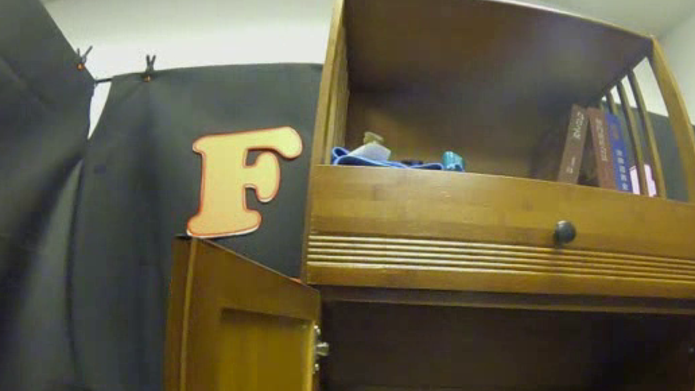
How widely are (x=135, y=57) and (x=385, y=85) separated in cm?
87.2

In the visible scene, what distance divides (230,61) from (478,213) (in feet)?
3.526

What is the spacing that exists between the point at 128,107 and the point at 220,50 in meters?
0.350

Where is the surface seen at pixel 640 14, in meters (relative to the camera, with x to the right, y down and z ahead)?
(1.757, -1.453, 2.038)

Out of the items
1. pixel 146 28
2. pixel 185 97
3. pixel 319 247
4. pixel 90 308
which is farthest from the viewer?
pixel 146 28

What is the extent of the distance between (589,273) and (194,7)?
2.439 meters

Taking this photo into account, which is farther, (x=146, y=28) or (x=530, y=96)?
(x=146, y=28)

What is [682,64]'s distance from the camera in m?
1.661

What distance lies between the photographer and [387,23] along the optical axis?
776 millimetres

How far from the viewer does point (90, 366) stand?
2.579 ft

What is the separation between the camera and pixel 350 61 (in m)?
0.884

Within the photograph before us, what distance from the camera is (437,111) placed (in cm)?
95.8

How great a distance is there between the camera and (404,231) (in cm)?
45.8

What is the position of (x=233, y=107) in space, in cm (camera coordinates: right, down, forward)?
(-30.7, -28.5, 113.9)

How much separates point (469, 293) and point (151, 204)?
860mm

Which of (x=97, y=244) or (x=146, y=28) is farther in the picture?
(x=146, y=28)

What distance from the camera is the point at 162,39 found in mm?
2045

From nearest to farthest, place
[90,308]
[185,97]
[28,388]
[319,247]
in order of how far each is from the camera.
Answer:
[319,247] → [28,388] → [90,308] → [185,97]

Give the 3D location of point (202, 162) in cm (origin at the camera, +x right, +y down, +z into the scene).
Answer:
(-36.4, -10.8, 105.5)

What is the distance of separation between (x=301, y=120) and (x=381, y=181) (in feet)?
2.202

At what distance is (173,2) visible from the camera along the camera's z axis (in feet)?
7.057

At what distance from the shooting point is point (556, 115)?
3.033 ft

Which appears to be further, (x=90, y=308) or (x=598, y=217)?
(x=90, y=308)
